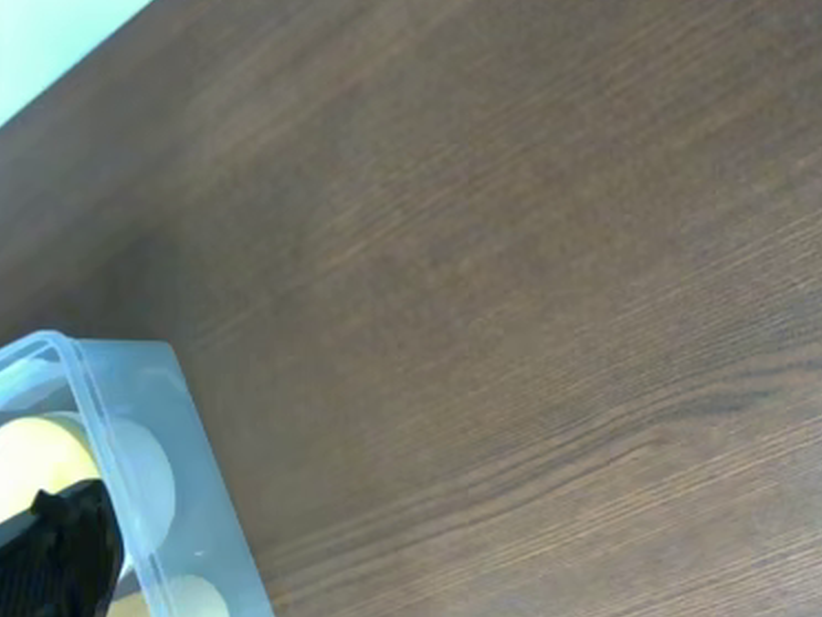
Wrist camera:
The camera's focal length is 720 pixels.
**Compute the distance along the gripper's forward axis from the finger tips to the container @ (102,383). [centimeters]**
~27.0 centimetres

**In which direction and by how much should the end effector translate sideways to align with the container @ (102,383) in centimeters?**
20.9 centimetres to the left

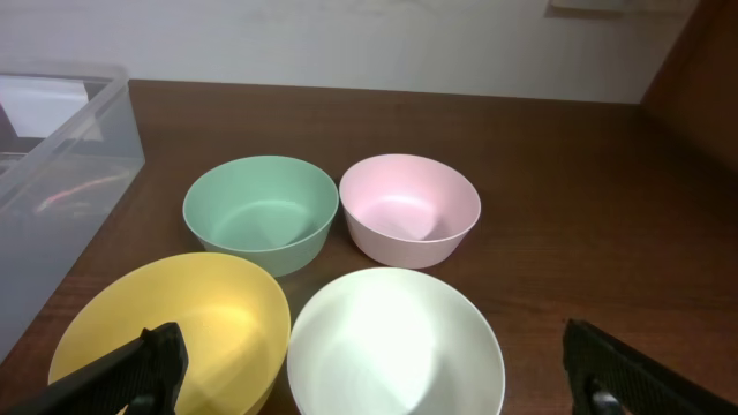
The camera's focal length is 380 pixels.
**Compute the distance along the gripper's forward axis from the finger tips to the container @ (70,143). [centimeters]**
~19.1 centimetres

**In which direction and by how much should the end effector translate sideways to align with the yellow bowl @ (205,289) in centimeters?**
10.9 centimetres to the left

